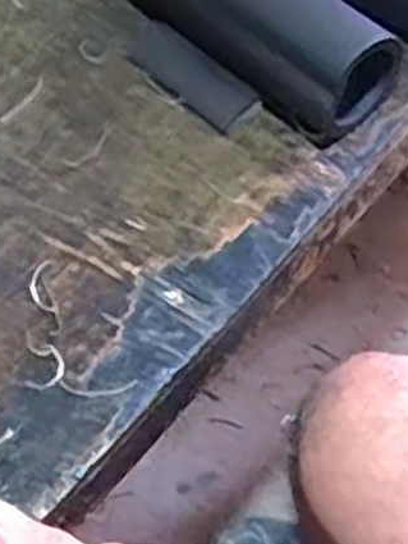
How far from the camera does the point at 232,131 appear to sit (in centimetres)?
49.4

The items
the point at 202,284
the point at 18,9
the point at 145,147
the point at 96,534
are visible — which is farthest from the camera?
the point at 96,534

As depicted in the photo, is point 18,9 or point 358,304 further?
point 358,304

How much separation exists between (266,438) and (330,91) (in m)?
0.559

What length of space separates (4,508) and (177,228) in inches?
6.35

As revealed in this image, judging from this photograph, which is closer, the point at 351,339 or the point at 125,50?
the point at 125,50

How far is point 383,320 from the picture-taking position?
3.353ft

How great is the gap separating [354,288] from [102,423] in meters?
0.661

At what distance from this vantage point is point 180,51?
52.0 centimetres

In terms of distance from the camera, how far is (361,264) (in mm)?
1059

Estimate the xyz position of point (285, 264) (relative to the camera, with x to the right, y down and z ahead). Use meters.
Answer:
(0.039, -0.003, 0.459)

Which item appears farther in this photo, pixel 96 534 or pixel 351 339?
pixel 351 339

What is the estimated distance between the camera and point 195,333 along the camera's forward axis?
1.429 ft

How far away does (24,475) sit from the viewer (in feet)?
1.311

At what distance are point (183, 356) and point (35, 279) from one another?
3.23 inches

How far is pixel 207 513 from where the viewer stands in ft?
3.019

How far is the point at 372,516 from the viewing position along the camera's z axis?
0.421 meters

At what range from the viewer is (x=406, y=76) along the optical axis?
507 millimetres

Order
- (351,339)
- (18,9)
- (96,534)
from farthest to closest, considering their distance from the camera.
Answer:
(351,339) > (96,534) > (18,9)

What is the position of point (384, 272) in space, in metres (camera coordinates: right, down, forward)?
(0.199, 0.001, 1.054)

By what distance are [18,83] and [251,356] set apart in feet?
1.708

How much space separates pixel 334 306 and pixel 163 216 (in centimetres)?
57.6

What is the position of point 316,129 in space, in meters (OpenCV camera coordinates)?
(0.056, -0.070, 0.484)
